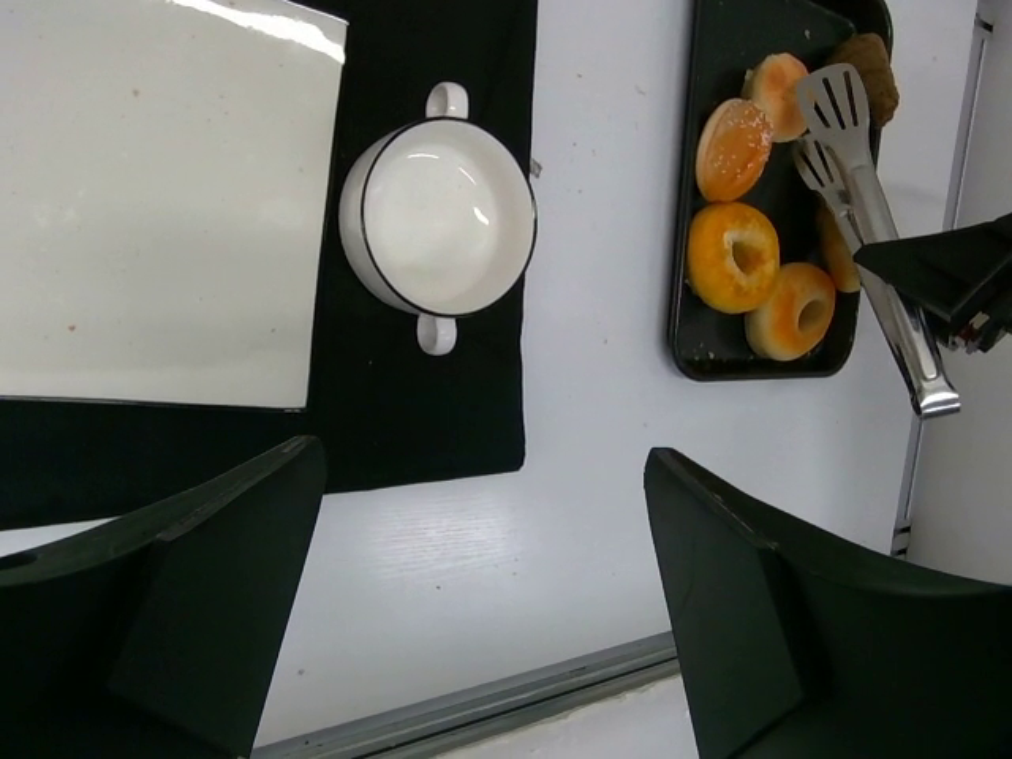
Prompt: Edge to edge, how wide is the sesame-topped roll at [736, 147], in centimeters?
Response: Somewhere near 5.3 cm.

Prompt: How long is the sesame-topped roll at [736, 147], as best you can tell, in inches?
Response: close to 3.0 in

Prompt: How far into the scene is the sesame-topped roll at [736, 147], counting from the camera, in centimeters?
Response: Estimated at 45.4 cm.

